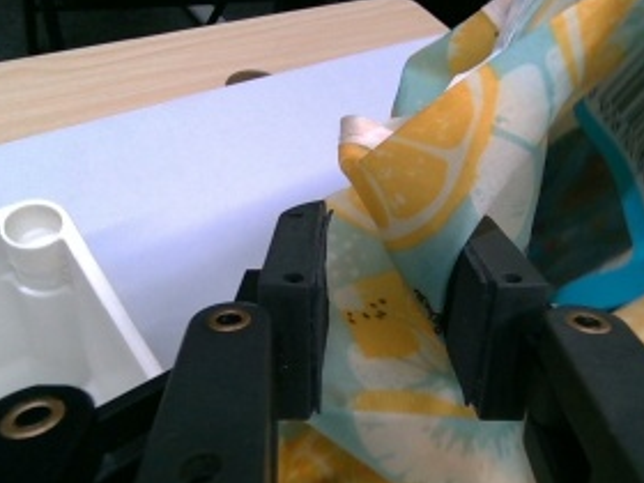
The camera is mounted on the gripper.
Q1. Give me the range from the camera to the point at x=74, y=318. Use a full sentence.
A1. Along the camera's viewing axis, the point at x=74, y=318 is 17.9cm out.

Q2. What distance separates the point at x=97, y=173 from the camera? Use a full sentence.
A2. The camera sees the point at x=97, y=173 at a depth of 27.4cm.

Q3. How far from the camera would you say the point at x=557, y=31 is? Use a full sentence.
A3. The distance from the camera to the point at x=557, y=31 is 9.2cm.

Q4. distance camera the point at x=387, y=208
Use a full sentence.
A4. Along the camera's viewing axis, the point at x=387, y=208 is 9.2cm out.

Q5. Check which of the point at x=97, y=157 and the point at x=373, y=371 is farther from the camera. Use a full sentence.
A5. Of the point at x=97, y=157 and the point at x=373, y=371, the one sitting further away is the point at x=97, y=157.

